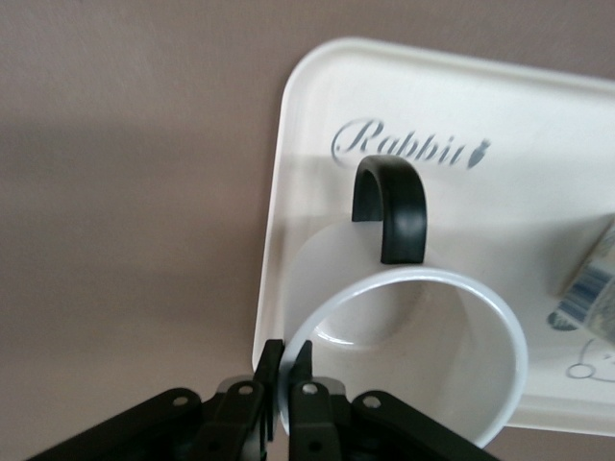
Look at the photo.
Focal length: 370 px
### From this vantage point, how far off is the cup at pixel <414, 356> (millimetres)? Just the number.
196

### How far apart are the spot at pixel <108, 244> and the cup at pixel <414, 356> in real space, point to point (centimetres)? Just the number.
18.8

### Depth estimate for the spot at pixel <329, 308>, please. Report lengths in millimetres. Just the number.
130

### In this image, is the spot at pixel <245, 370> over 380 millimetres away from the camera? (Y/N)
N

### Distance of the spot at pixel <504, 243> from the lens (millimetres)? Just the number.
225

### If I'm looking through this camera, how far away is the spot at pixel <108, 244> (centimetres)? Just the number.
22.2

